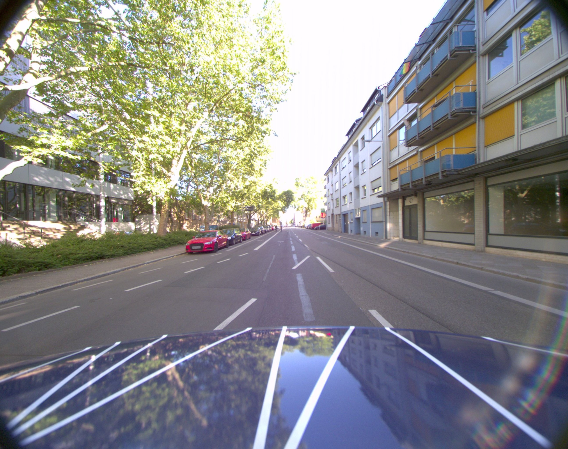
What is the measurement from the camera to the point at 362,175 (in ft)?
75.2

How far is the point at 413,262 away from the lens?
8559mm

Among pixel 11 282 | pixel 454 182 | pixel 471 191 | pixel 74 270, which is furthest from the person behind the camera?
pixel 454 182

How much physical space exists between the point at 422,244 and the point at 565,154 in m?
7.62

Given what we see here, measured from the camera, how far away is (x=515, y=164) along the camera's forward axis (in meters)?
6.88

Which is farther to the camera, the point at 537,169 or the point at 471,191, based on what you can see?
the point at 471,191

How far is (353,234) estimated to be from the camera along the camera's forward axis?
1054 inches

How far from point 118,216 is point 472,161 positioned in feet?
114

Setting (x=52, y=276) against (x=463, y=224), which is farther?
(x=463, y=224)

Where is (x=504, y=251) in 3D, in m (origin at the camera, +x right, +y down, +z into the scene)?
(8.95, 1.02, 8.13)

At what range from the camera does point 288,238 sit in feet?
77.8

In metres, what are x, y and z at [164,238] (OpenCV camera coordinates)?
(-8.66, 0.86, 14.28)

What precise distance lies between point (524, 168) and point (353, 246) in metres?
8.99

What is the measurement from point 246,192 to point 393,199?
29.0m

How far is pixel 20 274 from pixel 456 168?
17270 millimetres

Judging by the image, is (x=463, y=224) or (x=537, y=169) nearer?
(x=537, y=169)

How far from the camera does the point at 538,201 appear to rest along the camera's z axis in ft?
41.7

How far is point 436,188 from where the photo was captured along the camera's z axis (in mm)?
11337

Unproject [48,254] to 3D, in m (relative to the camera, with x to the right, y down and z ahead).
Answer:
(-9.86, 1.16, 8.33)

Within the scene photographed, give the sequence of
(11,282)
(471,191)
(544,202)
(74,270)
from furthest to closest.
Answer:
(544,202)
(471,191)
(74,270)
(11,282)

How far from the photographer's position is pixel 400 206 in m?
15.2

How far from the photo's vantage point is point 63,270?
25.6 ft

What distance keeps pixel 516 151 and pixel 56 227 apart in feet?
87.1
